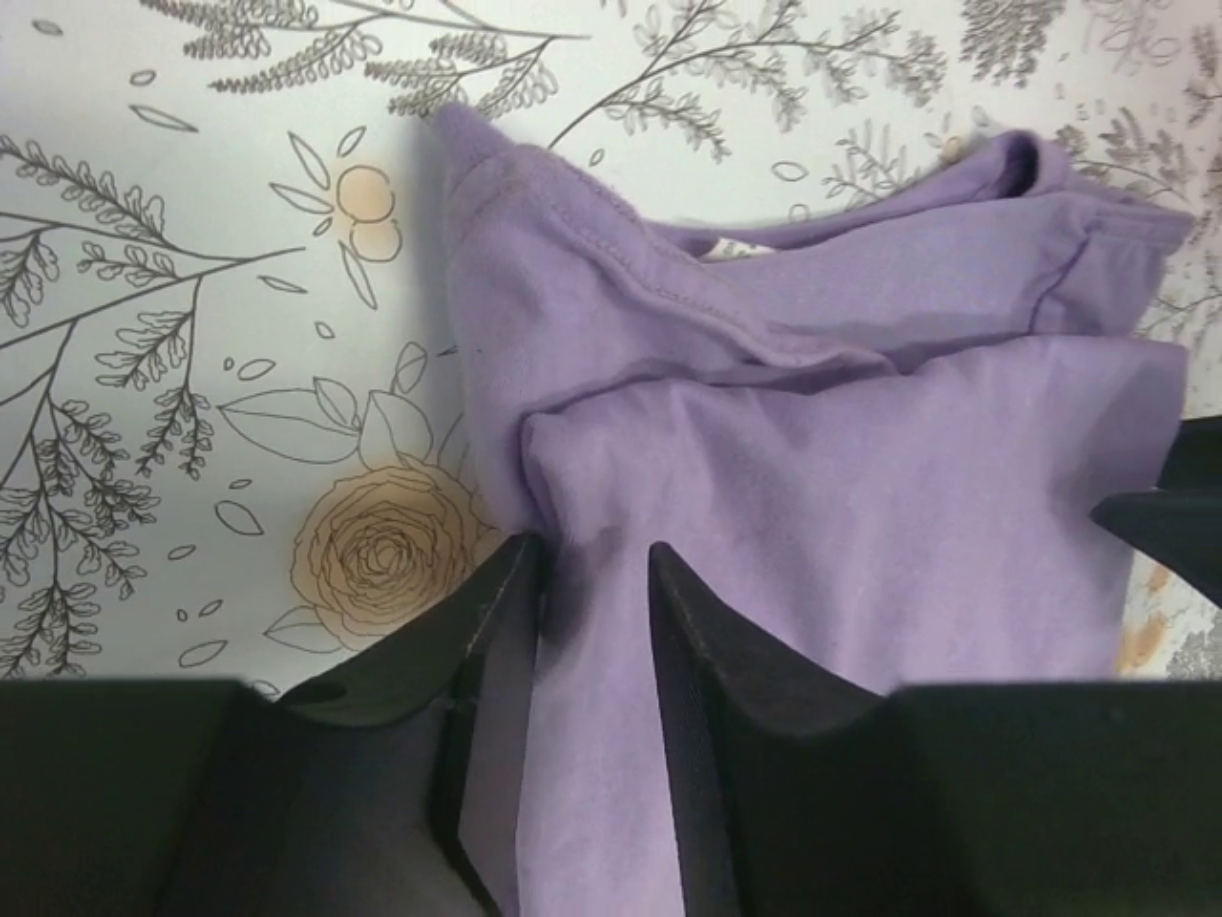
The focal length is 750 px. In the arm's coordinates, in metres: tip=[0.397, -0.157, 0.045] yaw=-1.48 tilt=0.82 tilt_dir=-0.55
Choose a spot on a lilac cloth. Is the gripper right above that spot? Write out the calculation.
Lilac cloth: pixel (871, 421)
Going straight down, the gripper lands at: (581, 551)
Offset right in the image ≈ 0.079 m
Offset up in the image ≈ 0.020 m
Image right, in the arm's axes = (cos(yaw), sin(yaw)) = (cos(-1.48), sin(-1.48)) = (0.091, -0.996)
Image up, in the arm's axes = (-sin(yaw), cos(yaw)) = (0.996, 0.091)
Move = offset right · image right + offset up · image up = 0.079 · (0.091, -0.996) + 0.020 · (0.996, 0.091) = (0.027, -0.077) m
New position = tip + move = (0.397, -0.157) + (0.027, -0.077) = (0.424, -0.234) m
Length of the move = √(0.027² + (-0.077)²) = 0.082 m
Lined up (within 0.02 m)? 0.082 ≥ 0.02, so no
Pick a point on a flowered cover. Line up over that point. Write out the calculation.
Flowered cover: pixel (239, 495)
Going straight down, the gripper lands at: (581, 551)
Offset right in the image ≈ -0.059 m
Offset up in the image ≈ 0.013 m
Image right, in the arm's axes = (cos(yaw), sin(yaw)) = (cos(-1.48), sin(-1.48)) = (0.091, -0.996)
Image up, in the arm's axes = (-sin(yaw), cos(yaw)) = (0.996, 0.091)
Move = offset right · image right + offset up · image up = -0.059 · (0.091, -0.996) + 0.013 · (0.996, 0.091) = (0.008, 0.060) m
New position = tip + move = (0.397, -0.157) + (0.008, 0.060) = (0.405, -0.097) m
Length of the move = √(0.008² + 0.060²) = 0.061 m
Already lined up (within 0.02 m)? 0.061 ≥ 0.02, so no
